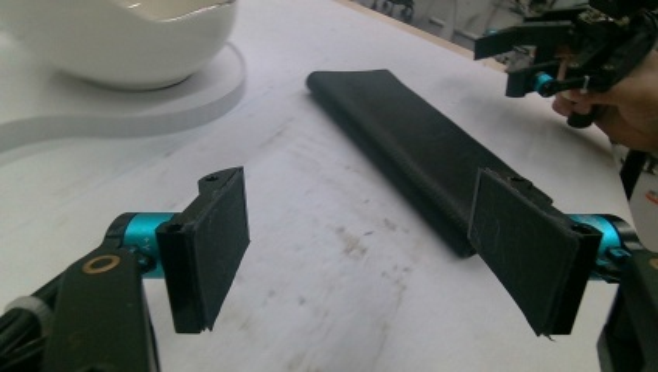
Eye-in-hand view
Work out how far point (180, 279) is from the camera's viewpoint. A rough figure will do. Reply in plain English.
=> Point (180, 279) sits 0.07 metres from the camera.
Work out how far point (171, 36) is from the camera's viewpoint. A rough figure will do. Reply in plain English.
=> Point (171, 36) sits 0.18 metres from the camera.
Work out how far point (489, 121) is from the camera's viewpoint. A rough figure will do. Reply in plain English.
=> Point (489, 121) sits 0.34 metres from the camera.
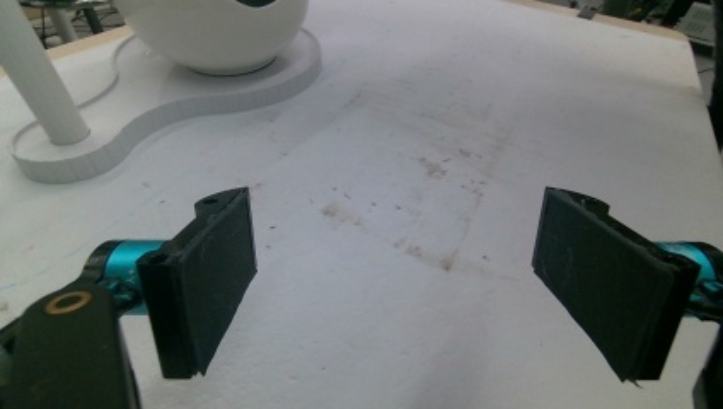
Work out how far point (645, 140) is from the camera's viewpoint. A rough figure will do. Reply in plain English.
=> Point (645, 140) sits 0.28 metres from the camera.
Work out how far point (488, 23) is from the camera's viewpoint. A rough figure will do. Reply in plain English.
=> Point (488, 23) sits 0.45 metres from the camera.
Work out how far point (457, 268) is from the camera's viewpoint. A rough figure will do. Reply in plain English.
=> Point (457, 268) sits 0.18 metres from the camera.
